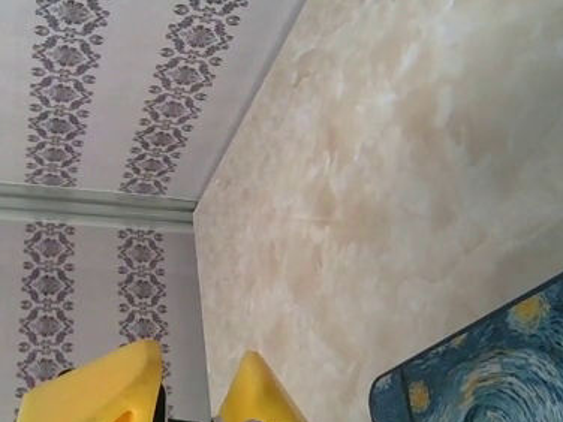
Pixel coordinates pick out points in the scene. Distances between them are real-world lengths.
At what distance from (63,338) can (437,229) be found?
1.881 ft

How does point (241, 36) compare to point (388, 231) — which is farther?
point (241, 36)

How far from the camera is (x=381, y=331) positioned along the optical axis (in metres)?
0.41

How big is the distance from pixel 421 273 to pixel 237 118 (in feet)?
1.41

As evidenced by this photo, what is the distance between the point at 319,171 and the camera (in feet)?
1.69

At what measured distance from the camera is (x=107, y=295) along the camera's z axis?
2.677ft

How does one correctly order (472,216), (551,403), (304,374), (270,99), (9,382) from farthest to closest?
(9,382)
(270,99)
(304,374)
(472,216)
(551,403)

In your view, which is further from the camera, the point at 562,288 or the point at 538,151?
the point at 538,151

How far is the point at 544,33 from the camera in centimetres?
31.0

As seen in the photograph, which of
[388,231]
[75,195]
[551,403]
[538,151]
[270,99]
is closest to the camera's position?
[551,403]

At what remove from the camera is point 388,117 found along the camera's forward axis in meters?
0.43

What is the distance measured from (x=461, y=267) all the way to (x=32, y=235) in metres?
0.66

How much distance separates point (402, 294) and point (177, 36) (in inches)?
15.46

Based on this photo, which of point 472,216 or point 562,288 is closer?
point 562,288

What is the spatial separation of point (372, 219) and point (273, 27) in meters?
0.30

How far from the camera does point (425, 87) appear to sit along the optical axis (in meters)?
0.39

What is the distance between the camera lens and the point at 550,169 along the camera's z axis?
297 millimetres

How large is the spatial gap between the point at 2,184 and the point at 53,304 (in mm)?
186

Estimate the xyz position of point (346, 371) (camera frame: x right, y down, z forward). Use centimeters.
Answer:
(4.9, 12.3, 44.6)

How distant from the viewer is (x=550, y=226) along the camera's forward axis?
0.963ft

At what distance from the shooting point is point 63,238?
2.732 feet

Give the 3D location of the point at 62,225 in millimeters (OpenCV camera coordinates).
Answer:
(-322, 20, 841)

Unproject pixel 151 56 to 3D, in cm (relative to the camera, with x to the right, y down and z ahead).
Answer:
(-14.4, -17.1, 65.5)
